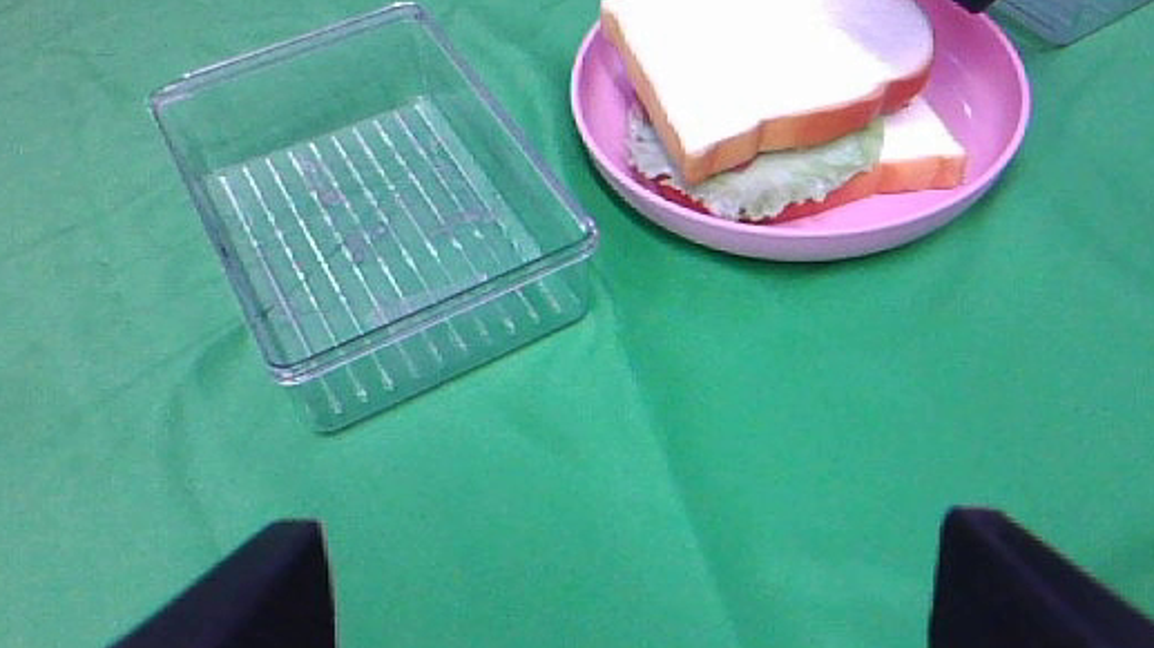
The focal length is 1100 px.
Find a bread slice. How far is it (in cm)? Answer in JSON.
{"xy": [782, 54], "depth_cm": 49.4}
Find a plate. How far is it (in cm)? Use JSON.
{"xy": [976, 88], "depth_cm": 52.7}
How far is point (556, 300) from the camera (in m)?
0.45
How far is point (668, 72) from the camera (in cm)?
48.8
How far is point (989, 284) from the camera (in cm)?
46.7
